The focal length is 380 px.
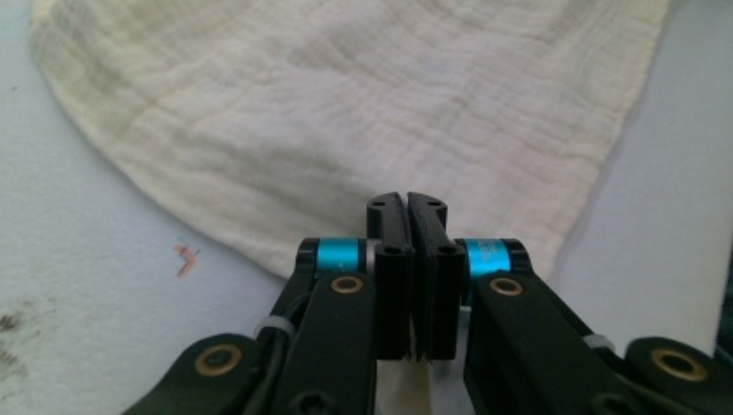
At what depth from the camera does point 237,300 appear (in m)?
0.11

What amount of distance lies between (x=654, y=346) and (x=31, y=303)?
154 millimetres

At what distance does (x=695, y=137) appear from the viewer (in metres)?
0.15

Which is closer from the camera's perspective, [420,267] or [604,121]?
[420,267]

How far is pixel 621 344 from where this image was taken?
11.1 centimetres

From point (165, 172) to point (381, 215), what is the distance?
0.09m

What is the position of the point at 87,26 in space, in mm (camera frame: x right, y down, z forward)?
(-131, -85, 174)

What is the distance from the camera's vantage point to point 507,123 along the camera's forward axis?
0.15 meters

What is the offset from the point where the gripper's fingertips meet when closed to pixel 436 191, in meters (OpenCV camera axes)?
(0.016, -0.013, 0.022)

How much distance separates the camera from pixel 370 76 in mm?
164

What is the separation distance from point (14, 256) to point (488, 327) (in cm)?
14.3

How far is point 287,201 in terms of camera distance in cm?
13.1

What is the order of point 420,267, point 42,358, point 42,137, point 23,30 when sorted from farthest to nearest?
point 23,30
point 42,137
point 42,358
point 420,267

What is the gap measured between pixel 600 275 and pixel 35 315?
175mm

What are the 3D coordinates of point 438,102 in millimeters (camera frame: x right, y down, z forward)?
(30, -44, 157)

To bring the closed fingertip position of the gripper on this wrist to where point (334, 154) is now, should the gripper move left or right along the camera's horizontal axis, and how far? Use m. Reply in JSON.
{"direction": "left", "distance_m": 0.022}

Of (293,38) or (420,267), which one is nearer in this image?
(420,267)

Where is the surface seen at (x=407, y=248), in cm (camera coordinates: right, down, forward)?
(0.9, 0.9, 8.0)

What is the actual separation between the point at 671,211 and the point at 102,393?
0.629 feet

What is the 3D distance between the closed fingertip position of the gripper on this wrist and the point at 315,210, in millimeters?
33

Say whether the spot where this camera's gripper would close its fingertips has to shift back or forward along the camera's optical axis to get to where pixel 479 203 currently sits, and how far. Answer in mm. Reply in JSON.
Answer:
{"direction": "forward", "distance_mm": 20}

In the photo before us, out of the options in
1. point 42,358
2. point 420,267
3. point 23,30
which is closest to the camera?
point 420,267

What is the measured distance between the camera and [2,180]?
131 millimetres

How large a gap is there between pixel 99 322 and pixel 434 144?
12.6 centimetres

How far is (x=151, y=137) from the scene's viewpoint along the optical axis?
0.470 ft

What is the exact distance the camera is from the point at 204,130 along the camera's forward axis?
0.478 feet

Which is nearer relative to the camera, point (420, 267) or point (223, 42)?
point (420, 267)
